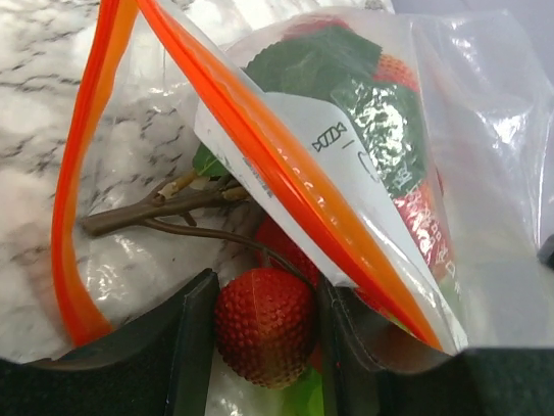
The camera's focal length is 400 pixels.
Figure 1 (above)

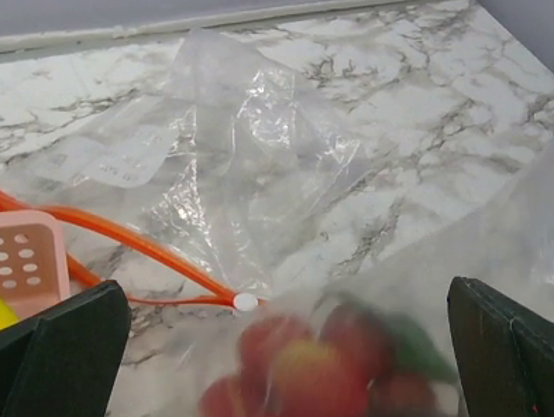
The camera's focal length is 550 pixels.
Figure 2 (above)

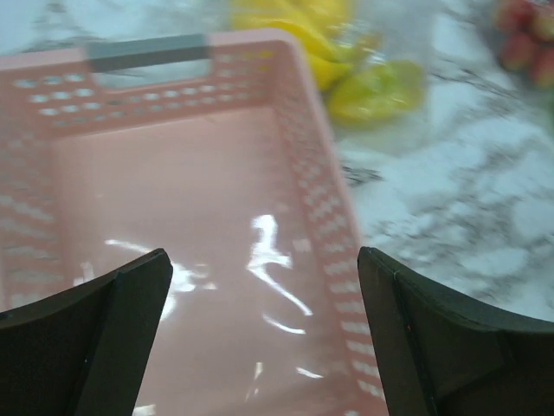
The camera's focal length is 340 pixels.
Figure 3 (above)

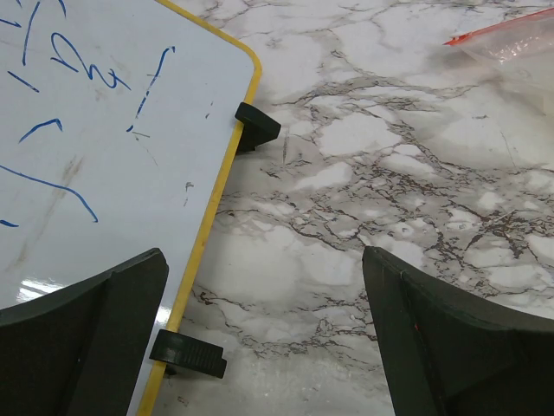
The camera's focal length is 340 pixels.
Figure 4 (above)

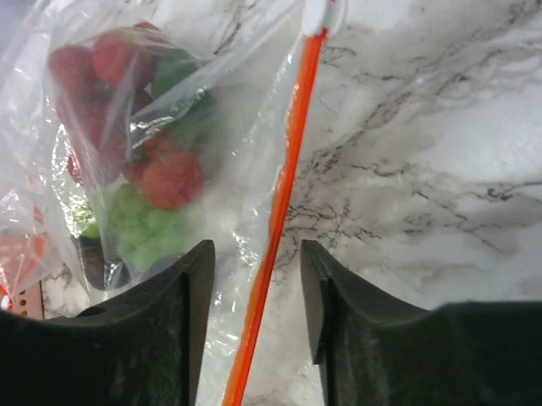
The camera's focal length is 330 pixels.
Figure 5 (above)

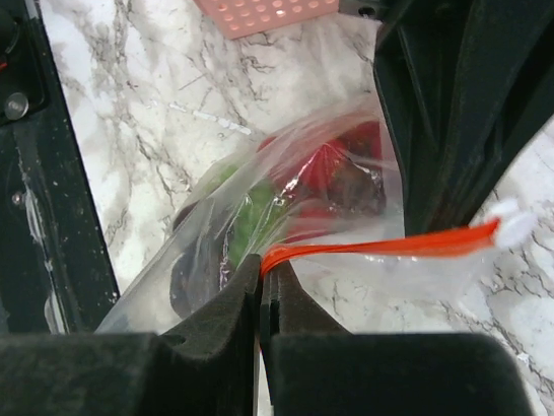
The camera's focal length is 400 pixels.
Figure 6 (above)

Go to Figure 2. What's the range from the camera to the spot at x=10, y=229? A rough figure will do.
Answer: approx. 13 inches
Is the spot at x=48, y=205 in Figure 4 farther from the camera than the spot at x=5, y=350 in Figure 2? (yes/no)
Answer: yes
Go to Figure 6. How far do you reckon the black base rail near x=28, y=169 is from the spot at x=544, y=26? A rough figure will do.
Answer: approx. 18 inches
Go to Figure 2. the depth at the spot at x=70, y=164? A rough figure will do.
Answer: approx. 18 inches
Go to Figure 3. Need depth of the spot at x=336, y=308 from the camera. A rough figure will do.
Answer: approx. 11 inches
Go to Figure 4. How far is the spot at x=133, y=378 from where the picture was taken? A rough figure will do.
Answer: approx. 5 inches
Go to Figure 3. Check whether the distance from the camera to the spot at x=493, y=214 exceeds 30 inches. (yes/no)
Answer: no
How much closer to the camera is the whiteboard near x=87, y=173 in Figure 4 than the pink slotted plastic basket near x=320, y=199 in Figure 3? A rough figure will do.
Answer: 3 inches
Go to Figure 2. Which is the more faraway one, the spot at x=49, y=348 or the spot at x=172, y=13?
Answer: the spot at x=172, y=13
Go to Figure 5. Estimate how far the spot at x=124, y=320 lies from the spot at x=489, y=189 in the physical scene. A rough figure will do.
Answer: approx. 6 inches
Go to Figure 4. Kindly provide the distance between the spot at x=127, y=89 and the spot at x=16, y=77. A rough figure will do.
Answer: approx. 2 inches
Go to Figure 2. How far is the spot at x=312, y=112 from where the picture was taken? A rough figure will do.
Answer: approx. 23 inches
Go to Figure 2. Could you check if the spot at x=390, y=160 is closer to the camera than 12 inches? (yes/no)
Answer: no
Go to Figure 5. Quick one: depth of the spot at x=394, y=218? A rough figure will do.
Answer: approx. 7 inches
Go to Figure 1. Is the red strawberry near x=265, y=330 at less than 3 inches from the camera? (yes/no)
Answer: no
